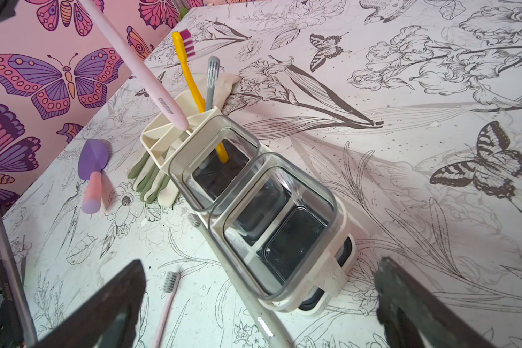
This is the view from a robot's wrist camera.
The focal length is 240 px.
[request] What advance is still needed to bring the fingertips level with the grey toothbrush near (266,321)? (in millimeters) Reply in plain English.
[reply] About 63mm along the axis.
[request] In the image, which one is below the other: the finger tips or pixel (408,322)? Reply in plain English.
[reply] In the image, pixel (408,322) is below the finger tips.
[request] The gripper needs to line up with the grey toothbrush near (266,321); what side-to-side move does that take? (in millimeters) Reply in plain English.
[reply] From here, 5mm to the right.
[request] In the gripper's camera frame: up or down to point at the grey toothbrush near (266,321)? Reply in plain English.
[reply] Move down in the image.
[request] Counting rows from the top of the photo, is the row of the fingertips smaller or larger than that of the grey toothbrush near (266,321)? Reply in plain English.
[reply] The row number is smaller for the fingertips.
